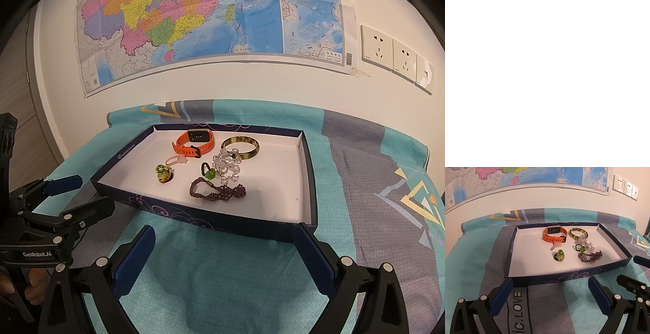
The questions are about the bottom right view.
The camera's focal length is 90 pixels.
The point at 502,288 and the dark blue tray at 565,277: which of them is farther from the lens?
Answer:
dark blue tray at 565,277
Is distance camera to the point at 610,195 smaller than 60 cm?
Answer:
yes
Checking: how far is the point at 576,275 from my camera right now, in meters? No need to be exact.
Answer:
0.16
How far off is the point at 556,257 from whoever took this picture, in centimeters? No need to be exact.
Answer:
21
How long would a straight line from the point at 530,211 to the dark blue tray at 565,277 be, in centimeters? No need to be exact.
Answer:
30
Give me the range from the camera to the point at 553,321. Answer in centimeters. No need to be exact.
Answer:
11
